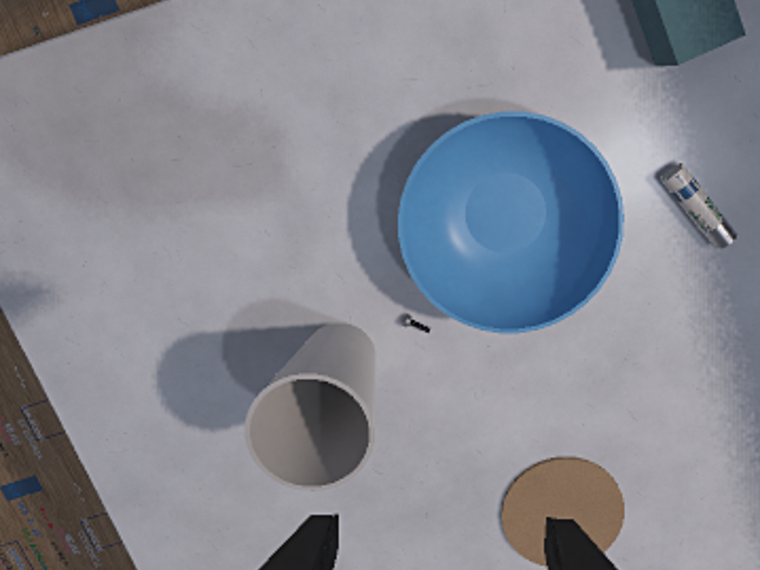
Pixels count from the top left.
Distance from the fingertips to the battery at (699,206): 36.3 cm.
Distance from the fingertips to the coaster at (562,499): 40.8 cm.
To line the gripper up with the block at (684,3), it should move 14.2 cm right and 14.2 cm up.
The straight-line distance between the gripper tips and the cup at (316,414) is 33.0 cm.
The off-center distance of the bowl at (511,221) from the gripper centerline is 4.3 cm right.
